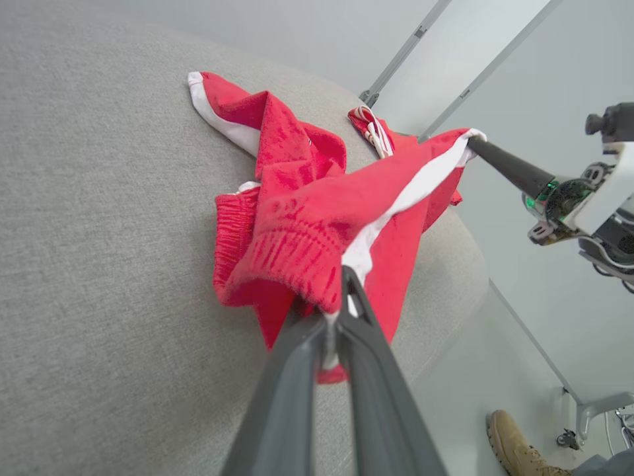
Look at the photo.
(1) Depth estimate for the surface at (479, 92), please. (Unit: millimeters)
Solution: I'd estimate 1173 mm.
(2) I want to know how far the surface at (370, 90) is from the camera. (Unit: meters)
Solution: It's about 1.276 m away.
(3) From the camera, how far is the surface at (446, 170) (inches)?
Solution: The camera is 9.5 in from the surface at (446, 170).
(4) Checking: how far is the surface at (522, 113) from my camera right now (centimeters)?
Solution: Somewhere near 108.0 cm.
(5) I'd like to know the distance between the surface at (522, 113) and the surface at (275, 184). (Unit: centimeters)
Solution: About 119.8 cm apart.
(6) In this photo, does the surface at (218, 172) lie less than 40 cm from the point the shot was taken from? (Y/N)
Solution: Y.
